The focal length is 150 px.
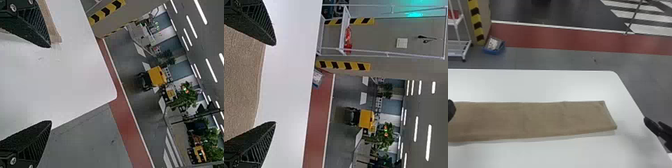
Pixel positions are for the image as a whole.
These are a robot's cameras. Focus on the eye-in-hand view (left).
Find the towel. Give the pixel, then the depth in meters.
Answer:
(52, 24), 0.362 meters

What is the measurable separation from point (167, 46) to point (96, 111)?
10.27m

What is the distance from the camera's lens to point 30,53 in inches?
11.31

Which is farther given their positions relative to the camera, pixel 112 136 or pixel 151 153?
pixel 151 153

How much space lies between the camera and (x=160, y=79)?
464.1cm

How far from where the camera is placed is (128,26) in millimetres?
6598

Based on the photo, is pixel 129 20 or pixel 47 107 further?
pixel 129 20

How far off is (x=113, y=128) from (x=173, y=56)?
33.258 ft

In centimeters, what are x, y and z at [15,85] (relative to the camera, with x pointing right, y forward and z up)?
(-15.2, 23.8, -0.2)

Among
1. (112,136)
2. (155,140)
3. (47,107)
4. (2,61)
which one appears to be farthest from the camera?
(155,140)

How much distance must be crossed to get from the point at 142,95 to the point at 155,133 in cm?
110.2

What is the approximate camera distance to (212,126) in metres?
10.93

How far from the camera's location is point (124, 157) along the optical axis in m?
2.16

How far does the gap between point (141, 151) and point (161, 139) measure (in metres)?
1.90

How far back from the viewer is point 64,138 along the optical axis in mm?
1360

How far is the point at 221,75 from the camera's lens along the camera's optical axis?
21.171ft

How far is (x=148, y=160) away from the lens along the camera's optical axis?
2.91 meters

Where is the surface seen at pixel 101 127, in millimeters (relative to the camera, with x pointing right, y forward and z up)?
(-131, 1943, -559)
